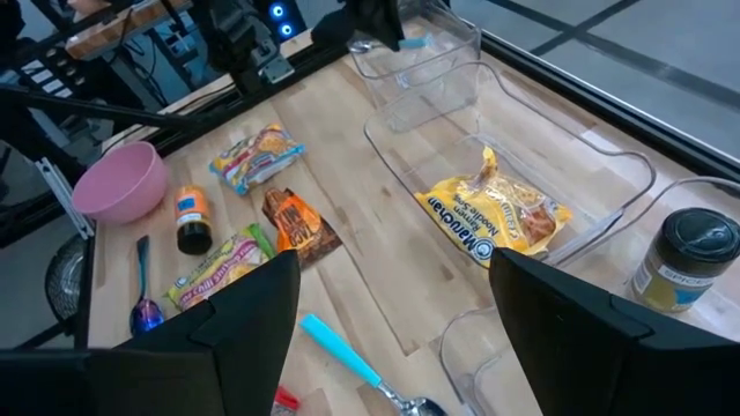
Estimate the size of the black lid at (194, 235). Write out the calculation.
True span ~ 4.5 cm
Edges: (194, 222), (194, 254)
Span in the image = 254 - 222 = 32 px
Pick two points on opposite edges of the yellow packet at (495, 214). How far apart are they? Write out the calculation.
True span ~ 11.9 cm
Edges: (450, 179), (543, 251)
Span in the image = sqrt((543 - 450)**2 + (251 - 179)**2) = 118 px
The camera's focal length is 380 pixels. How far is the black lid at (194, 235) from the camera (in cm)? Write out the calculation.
Distance from the camera = focal length * true span / span in the image = 380 * 4.5 / 32 = 53.4 cm
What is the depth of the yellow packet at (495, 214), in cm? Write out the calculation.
Distance from the camera = focal length * true span / span in the image = 380 * 11.9 / 118 = 38.3 cm
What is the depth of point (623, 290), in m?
0.35
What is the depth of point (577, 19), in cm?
198.8
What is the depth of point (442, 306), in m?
0.39
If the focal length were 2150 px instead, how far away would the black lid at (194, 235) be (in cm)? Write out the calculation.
Distance from the camera = focal length * true span / span in the image = 2150 * 4.5 / 32 = 302.3 cm
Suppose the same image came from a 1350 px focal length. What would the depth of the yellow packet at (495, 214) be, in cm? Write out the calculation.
Distance from the camera = focal length * true span / span in the image = 1350 * 11.9 / 118 = 136.1 cm
